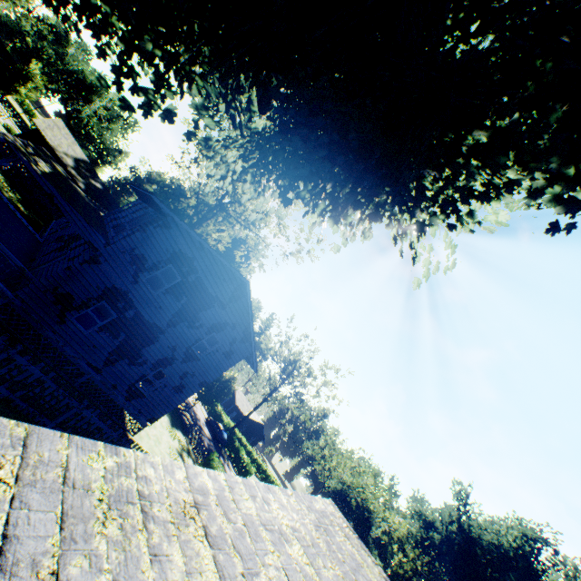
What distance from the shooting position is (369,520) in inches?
2539

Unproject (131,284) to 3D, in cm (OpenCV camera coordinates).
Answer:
(-783, -29, 1427)

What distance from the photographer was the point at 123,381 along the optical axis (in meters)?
15.7

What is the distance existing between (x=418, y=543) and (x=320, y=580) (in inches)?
2716

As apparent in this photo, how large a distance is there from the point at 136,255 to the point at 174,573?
544 inches

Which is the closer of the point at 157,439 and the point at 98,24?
the point at 98,24

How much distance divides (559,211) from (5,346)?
1364 centimetres

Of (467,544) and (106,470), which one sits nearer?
(106,470)

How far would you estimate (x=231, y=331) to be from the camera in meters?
18.4

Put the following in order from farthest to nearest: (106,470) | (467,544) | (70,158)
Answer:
(467,544) → (70,158) → (106,470)

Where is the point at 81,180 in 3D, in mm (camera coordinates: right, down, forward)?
(-23523, -12399, 32656)

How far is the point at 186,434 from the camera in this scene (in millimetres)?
28578

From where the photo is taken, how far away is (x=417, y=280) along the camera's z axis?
37.7 ft

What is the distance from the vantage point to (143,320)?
15.2 metres

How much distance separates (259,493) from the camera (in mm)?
4453

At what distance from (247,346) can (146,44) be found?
51.9ft

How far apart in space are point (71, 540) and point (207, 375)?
1718 cm

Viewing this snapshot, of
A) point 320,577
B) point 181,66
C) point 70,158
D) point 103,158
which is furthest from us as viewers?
point 103,158

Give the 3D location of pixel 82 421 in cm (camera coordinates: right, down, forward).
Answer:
(-810, 510, 1129)

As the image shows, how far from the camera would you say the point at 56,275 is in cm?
1255

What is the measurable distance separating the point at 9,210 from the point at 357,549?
81.1 feet

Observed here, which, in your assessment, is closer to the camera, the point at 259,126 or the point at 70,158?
the point at 259,126

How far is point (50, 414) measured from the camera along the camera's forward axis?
455 inches
